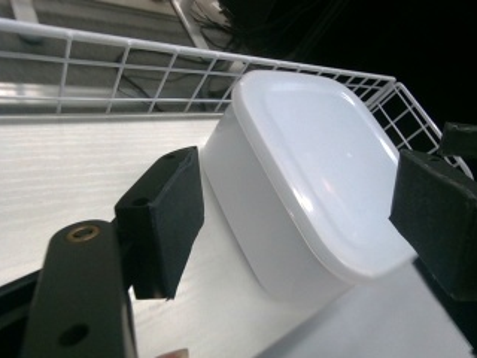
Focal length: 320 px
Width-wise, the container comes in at 0.247 meters.
